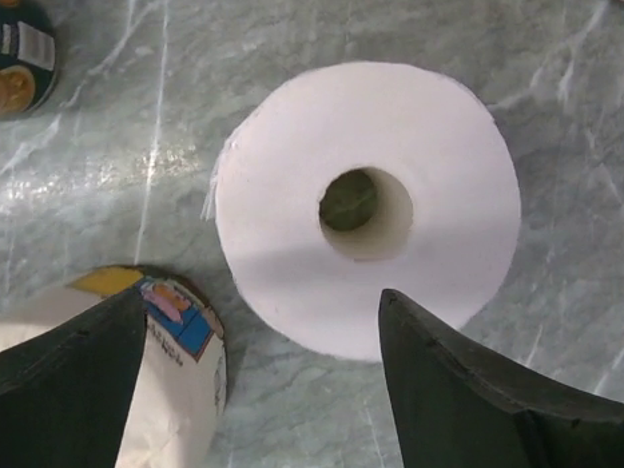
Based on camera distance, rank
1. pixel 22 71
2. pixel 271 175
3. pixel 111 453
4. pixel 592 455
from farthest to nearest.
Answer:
pixel 22 71
pixel 271 175
pixel 111 453
pixel 592 455

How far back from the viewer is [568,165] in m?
0.293

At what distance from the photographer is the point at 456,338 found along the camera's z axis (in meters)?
0.106

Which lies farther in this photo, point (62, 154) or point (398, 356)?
point (62, 154)

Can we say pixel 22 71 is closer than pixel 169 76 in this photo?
Yes

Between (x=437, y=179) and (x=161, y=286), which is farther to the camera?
(x=161, y=286)

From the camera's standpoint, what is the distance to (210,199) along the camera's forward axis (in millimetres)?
294

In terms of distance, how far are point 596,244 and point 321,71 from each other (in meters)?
0.201

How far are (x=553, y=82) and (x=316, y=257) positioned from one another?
181 millimetres

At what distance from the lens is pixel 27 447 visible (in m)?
0.079

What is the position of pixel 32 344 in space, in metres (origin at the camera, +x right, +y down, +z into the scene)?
(-0.054, 0.021, 0.097)

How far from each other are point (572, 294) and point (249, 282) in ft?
0.660

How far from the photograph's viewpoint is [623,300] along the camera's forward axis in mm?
303

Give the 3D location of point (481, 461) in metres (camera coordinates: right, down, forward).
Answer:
(0.024, 0.033, 0.076)

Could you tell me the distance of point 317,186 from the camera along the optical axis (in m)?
0.191

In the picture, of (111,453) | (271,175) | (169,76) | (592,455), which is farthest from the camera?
(169,76)

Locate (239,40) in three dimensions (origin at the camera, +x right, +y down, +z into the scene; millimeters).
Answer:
(-39, -104, 283)

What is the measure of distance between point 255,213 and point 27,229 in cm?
17.8

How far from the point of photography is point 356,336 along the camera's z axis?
0.198m

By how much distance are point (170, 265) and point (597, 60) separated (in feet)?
0.845

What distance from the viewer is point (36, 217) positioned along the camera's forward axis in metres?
0.294

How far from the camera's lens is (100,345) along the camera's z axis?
11.2 centimetres

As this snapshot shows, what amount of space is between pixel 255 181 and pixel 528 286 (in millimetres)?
187
